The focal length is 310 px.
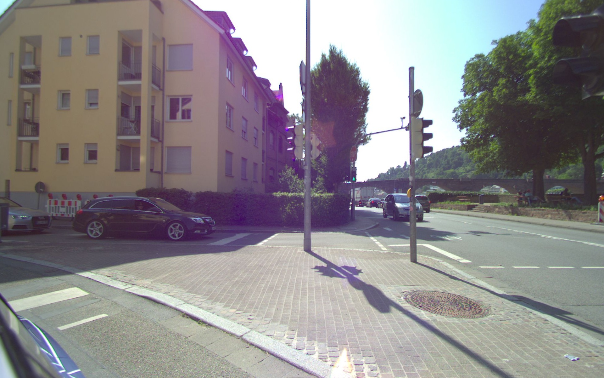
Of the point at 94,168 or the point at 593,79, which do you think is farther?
the point at 94,168

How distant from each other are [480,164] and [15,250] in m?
37.2

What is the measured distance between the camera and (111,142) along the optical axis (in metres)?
16.2

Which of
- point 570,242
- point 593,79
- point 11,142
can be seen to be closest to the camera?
point 593,79

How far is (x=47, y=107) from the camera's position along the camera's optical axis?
54.8 feet

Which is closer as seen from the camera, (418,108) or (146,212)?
(418,108)

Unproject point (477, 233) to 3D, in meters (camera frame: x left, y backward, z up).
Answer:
(-7.21, -12.54, -1.75)

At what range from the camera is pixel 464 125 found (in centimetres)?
3156

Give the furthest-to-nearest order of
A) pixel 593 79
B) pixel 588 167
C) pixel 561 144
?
pixel 561 144 → pixel 588 167 → pixel 593 79

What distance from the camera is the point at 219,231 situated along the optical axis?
1367cm

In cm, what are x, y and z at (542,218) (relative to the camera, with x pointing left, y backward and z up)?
(-1616, -2071, -196)

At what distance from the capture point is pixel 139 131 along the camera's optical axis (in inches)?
638

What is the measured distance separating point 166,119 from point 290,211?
8.58m

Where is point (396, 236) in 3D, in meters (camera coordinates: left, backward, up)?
(-3.76, -11.94, -1.77)

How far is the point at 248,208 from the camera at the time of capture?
15041 mm

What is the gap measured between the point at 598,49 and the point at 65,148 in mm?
20426

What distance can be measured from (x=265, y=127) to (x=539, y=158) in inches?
965

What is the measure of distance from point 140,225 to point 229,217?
201 inches

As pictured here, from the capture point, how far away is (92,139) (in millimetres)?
16345

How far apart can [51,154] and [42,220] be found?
6.74 metres

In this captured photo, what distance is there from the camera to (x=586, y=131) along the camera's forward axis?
2309 centimetres

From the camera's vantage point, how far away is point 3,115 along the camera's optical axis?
18.5m

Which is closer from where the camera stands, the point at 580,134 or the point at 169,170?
the point at 169,170
